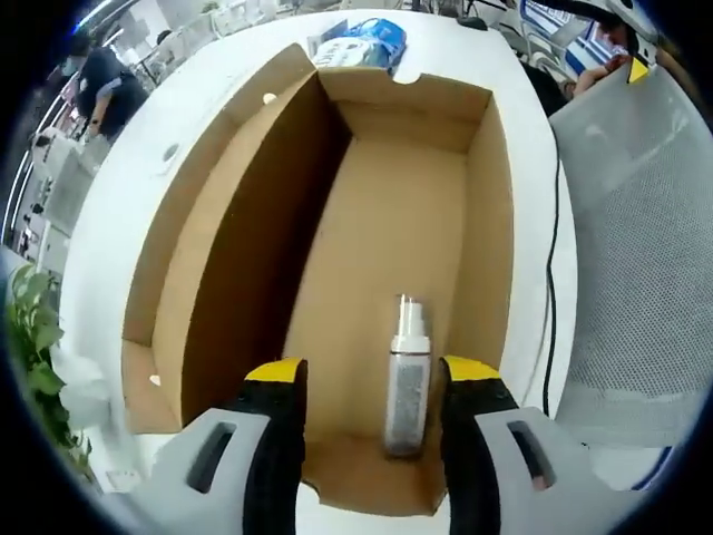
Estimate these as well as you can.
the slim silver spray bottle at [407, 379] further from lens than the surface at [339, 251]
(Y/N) N
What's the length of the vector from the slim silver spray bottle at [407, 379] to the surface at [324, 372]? about 6.7 centimeters
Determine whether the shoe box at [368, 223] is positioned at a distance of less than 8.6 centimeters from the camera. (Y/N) N
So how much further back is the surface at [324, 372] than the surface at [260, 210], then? about 2.4 centimeters
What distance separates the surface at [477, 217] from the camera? about 16.4 centimeters
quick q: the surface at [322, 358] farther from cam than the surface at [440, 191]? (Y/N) N
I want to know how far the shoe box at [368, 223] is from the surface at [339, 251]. about 3.5 centimeters
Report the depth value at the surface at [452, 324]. about 17.0 centimeters
